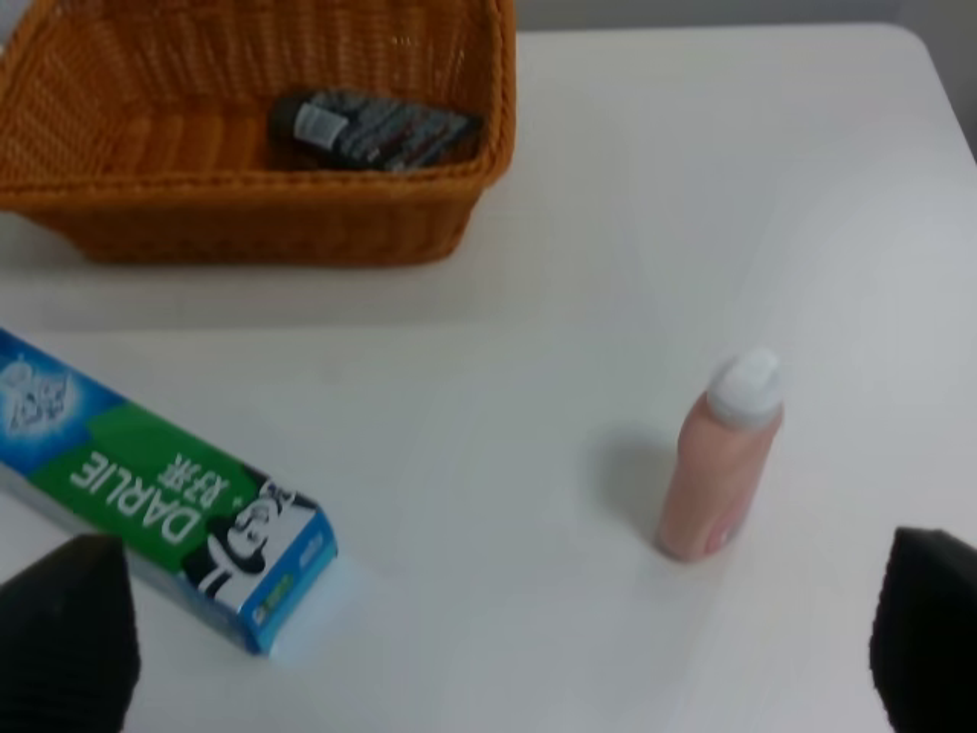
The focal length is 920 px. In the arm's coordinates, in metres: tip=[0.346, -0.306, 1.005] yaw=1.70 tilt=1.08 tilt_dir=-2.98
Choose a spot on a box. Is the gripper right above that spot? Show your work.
Box: at (235, 545)
Spot straight below the gripper: below the picture
Error right in the picture ≈ -0.126 m
Error up in the picture ≈ 0.143 m
Picture right, in the arm's axes = (cos(yaw), sin(yaw)) = (cos(1.70), sin(1.70)) = (-0.129, 0.992)
Picture up, in the arm's axes = (-sin(yaw), cos(yaw)) = (-0.992, -0.129)
Move = error right × picture right + error up × picture up = -0.126 × (-0.129, 0.992) + 0.143 × (-0.992, -0.129) = (-0.126, -0.143) m
New position = tip + move = (0.346, -0.306) + (-0.126, -0.143) = (0.220, -0.449) m
Length of the move = √((-0.126)² + (-0.143)²) = 0.191 m
Lined up (within 0.02 m)? 0.191 ≥ 0.02, so no
